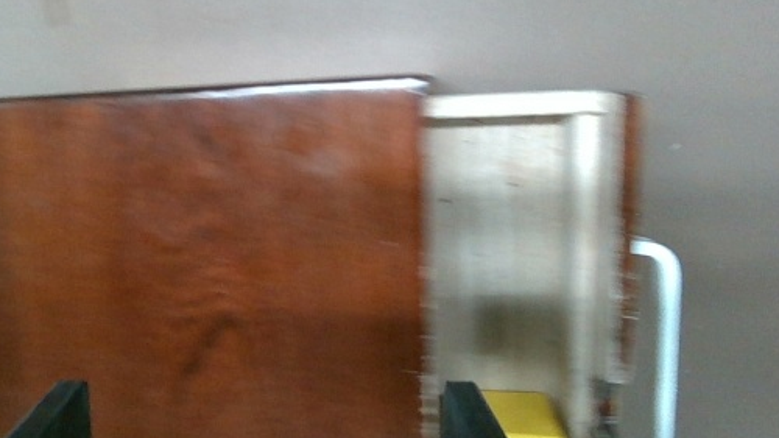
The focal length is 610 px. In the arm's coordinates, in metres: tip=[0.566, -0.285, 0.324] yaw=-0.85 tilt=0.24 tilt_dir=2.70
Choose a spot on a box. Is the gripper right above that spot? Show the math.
Box: pixel (192, 293)
Spot straight below the gripper: (341, 257)
Gap right in the image ≈ -0.077 m
Gap up in the image ≈ -0.022 m
Image right, in the arm's axes = (cos(yaw), sin(yaw)) = (cos(-0.85), sin(-0.85)) = (0.660, -0.751)
Image up, in the arm's axes = (-sin(yaw), cos(yaw)) = (0.751, 0.660)
Move = gap right × image right + gap up × image up = -0.077 × (0.660, -0.751) + (-0.022) × (0.751, 0.660) = (-0.067, 0.043) m
New position = tip + move = (0.566, -0.285) + (-0.067, 0.043) = (0.499, -0.242) m
Length of the move = √((-0.067)² + 0.043²) = 0.080 m
Lined up (within 0.02 m)? 0.080 ≥ 0.02, so no
